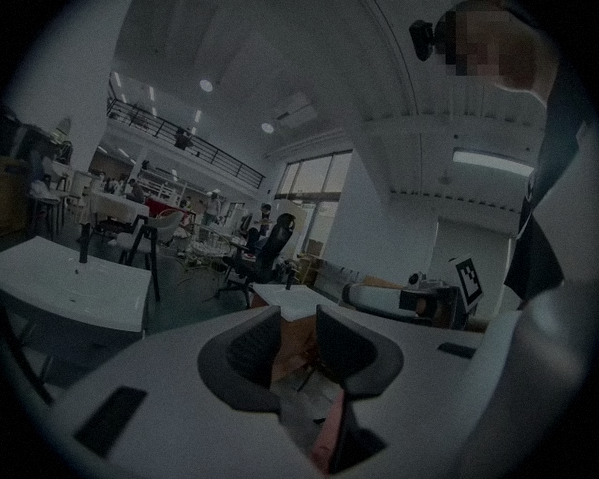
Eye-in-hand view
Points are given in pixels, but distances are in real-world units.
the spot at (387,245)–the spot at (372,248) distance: 0.37 metres
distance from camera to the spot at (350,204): 3.81 metres
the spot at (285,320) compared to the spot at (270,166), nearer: the spot at (285,320)
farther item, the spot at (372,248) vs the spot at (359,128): the spot at (372,248)
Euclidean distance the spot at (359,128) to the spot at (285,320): 2.22 metres
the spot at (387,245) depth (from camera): 2.94 metres
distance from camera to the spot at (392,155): 1.93 metres
